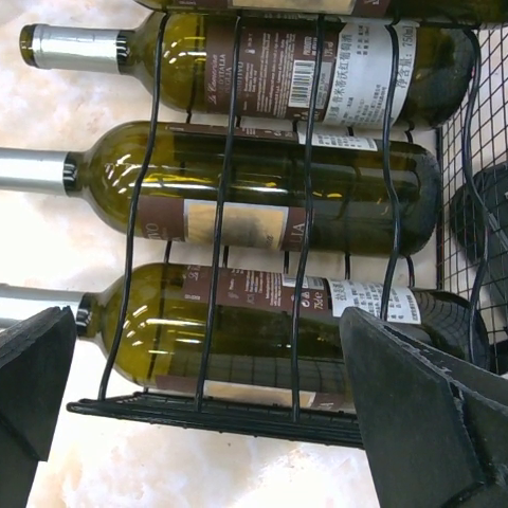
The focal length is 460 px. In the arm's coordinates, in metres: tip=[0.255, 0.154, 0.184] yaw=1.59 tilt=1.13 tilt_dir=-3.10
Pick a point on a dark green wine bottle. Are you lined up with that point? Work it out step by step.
Dark green wine bottle: at (163, 336)
Spot straight below the gripper: (211, 339)
Offset right in the image ≈ -0.028 m
Offset up in the image ≈ 0.005 m
Image right, in the arm's axes = (cos(yaw), sin(yaw)) = (cos(1.59), sin(1.59)) = (-0.019, 1.000)
Image up, in the arm's axes = (-sin(yaw), cos(yaw)) = (-1.000, -0.019)
Move = offset right · image right + offset up · image up = -0.028 · (-0.019, 1.000) + 0.005 · (-1.000, -0.019) = (-0.004, -0.028) m
New position = tip + move = (0.255, 0.154) + (-0.004, -0.028) = (0.251, 0.126) m
Distance to move = √((-0.004)² + (-0.028)²) = 0.028 m
Lined up (within 0.02 m)? 0.028 ≥ 0.02, so no
